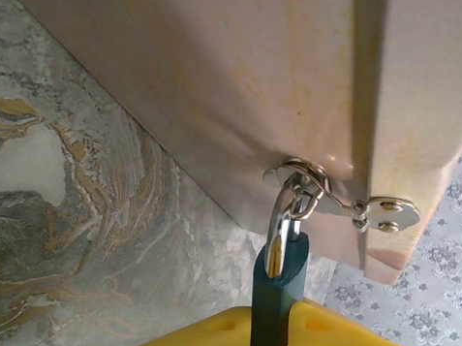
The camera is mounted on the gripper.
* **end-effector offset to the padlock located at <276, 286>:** right: 0.2 cm, up: 1.8 cm and back: 0.6 cm
